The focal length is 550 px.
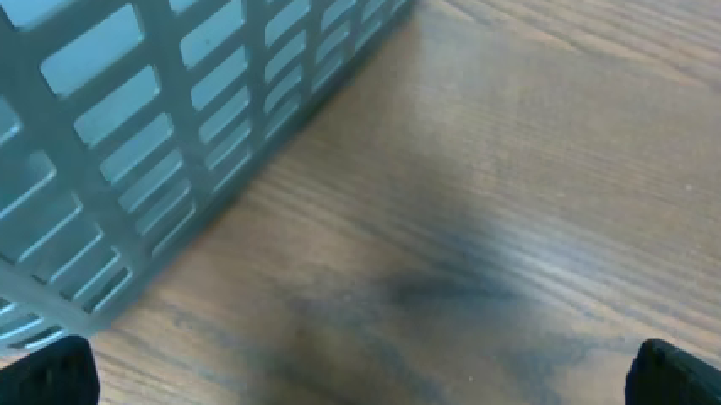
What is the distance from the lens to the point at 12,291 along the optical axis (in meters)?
0.159

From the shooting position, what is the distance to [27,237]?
0.491 ft

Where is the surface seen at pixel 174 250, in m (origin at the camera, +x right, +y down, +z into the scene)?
(-0.085, 0.022, 0.251)

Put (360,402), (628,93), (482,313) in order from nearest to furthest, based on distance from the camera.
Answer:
(360,402) < (482,313) < (628,93)

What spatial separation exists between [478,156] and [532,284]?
0.077 meters

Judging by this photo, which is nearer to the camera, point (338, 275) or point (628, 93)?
point (338, 275)

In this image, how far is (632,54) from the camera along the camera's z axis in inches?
14.00

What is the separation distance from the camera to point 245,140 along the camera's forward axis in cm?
23.8

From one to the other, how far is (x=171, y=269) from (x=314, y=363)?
8.2 cm

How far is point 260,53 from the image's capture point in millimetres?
195

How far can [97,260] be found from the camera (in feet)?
0.626

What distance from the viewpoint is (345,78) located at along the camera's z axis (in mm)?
320

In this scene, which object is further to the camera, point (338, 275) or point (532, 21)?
point (532, 21)

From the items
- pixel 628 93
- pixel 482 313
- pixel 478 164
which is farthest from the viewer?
pixel 628 93

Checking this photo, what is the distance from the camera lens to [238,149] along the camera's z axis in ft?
0.775

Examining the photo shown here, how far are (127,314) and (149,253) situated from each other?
4.5 cm

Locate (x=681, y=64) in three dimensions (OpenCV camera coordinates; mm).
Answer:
(211, -91, 355)

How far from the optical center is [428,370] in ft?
0.833

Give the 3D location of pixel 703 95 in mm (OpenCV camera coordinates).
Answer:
(218, -68, 344)

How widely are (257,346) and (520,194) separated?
0.159m

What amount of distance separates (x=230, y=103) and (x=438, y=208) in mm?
128

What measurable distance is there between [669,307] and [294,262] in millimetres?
189
